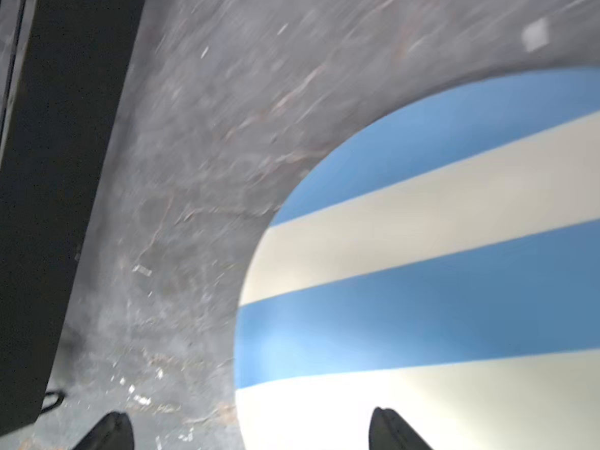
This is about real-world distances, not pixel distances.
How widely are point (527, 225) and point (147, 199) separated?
18.1cm

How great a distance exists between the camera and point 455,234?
5.33 inches

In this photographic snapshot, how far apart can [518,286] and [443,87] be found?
71 mm

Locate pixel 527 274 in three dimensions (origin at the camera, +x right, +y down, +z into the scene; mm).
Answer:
(75, 16, 127)

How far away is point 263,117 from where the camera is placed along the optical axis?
0.547 feet

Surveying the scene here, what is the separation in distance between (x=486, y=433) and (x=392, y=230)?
0.07m

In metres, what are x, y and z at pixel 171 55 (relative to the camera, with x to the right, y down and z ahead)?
(-0.075, -0.091, 0.189)

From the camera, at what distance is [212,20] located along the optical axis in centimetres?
17.9

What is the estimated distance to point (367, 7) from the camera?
0.15m

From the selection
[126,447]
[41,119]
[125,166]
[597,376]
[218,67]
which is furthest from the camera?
[125,166]

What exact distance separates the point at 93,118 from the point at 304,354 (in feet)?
0.49

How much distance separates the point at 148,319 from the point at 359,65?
16.8 centimetres

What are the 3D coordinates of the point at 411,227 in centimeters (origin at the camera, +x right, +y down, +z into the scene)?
(4.2, 0.1, 14.0)

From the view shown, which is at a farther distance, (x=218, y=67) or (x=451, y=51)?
(x=218, y=67)

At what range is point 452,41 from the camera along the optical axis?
5.41 inches

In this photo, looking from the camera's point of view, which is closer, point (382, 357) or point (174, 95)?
point (382, 357)

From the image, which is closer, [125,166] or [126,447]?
[126,447]

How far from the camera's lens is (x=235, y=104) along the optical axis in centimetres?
17.3

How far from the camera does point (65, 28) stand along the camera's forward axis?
0.14 m

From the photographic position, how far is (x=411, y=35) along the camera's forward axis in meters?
0.14

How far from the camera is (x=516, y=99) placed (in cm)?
13.0

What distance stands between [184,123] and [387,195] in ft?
0.38

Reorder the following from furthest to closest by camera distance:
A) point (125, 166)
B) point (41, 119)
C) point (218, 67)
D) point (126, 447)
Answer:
point (125, 166), point (218, 67), point (41, 119), point (126, 447)
